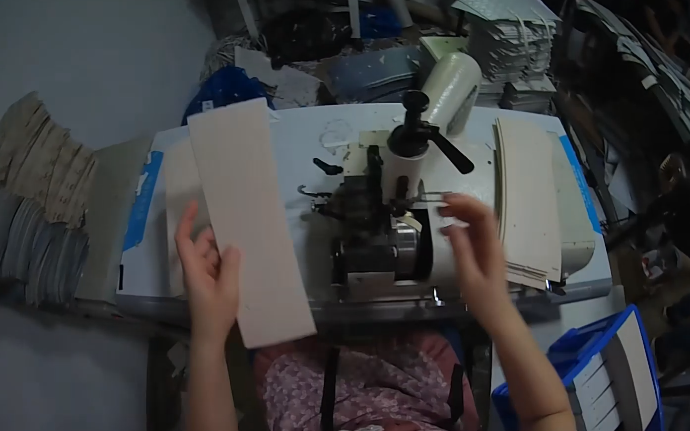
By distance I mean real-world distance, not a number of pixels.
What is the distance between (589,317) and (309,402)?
0.851 m

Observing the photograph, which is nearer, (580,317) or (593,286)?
(593,286)

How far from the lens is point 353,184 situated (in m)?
0.481

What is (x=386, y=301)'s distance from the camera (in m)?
0.507

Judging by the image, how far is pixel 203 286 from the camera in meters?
0.282

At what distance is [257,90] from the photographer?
1.678 meters

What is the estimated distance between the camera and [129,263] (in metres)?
0.573

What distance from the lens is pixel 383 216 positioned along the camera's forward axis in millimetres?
438

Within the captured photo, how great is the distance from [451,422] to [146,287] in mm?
685

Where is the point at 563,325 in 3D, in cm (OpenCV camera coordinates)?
(64.2, 29.3, 67.5)

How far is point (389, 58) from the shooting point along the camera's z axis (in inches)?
61.73

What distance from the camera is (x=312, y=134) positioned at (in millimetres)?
703

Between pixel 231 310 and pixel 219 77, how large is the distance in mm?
1688

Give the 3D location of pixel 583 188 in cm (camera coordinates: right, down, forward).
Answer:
(62.9, -8.8, 62.2)

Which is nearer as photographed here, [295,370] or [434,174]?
[295,370]

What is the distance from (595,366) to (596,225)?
33.1 centimetres

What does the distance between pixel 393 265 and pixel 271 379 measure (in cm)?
38.9

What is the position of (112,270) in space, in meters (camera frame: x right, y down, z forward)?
(-0.543, 0.116, 0.557)

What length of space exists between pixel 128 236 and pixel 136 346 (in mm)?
491

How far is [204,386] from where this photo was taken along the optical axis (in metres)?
0.277
